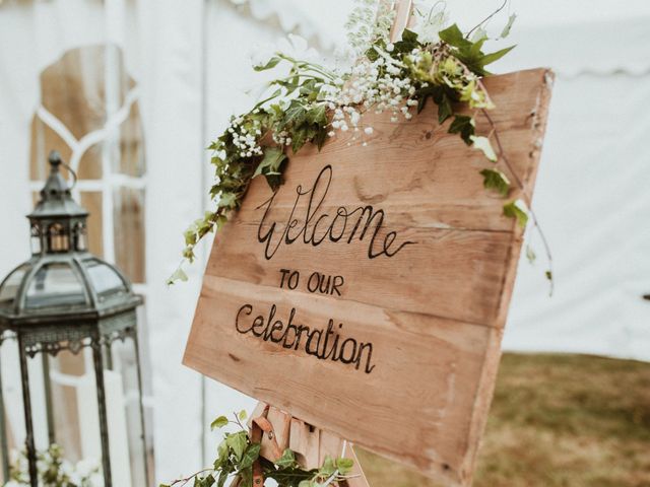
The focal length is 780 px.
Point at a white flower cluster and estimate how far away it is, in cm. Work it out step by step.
Location: (371, 93)
Opposite edges: (332, 116), (407, 76)
Span in the image = sqrt((407 - 332)**2 + (116 - 76)**2) = 85 px
Actual span ~ 15.4 cm
Depth = focal length * actual span / span in the image = 780 * 15.4 / 85 = 141.3 cm
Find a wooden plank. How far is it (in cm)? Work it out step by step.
Location: (326, 389)
Opposite edges: (198, 322), (472, 404)
Span in the image = sqrt((472 - 198)**2 + (404 - 322)**2) = 286 px
Actual span ~ 48.8 cm
Depth = focal length * actual span / span in the image = 780 * 48.8 / 286 = 133.1 cm
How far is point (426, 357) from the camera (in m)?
1.271
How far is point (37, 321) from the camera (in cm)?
193.6
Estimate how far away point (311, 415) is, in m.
1.409
